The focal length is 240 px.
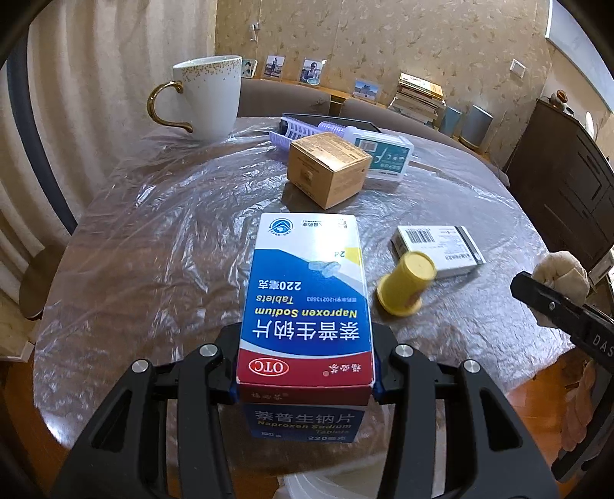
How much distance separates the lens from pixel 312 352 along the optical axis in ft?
0.24

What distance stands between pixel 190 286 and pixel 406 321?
162 mm

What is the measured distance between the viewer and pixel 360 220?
22.0 centimetres

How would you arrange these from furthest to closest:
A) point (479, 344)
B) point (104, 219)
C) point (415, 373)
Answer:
point (104, 219) > point (479, 344) > point (415, 373)

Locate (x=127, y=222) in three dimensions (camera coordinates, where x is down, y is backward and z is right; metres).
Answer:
(-0.027, -0.182, -0.174)

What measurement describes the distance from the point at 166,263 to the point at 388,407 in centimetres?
19.3

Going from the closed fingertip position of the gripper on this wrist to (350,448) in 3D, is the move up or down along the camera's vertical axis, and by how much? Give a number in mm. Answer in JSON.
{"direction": "down", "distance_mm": 84}

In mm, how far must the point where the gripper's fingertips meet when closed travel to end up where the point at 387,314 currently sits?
70

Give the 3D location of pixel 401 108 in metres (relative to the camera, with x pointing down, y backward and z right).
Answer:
(-0.743, -0.992, 0.505)

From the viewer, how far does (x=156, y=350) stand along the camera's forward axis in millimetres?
122

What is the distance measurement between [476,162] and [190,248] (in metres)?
0.56

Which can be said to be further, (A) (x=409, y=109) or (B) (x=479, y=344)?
(A) (x=409, y=109)

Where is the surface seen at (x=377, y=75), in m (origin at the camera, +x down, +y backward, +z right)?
(-0.992, -1.015, 0.408)

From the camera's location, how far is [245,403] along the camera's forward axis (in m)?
0.07

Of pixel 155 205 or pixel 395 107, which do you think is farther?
pixel 395 107

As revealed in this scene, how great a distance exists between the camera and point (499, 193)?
1.077ft

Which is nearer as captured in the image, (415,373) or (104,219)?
(415,373)

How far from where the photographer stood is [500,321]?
16.5 centimetres

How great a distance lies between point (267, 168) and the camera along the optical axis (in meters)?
0.25

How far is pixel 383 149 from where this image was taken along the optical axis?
0.779ft

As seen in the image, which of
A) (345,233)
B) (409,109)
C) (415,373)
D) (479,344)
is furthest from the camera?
(409,109)

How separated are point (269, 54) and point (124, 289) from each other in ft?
5.24

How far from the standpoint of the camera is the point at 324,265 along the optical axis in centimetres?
9.3

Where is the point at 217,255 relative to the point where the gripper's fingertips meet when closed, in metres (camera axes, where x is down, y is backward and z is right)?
(-0.031, -0.045, -0.068)

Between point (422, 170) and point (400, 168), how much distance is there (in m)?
0.08

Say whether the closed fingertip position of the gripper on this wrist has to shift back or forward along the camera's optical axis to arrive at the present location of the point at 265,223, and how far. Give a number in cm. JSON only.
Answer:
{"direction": "back", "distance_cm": 2.5}

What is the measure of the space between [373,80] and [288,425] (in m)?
1.48
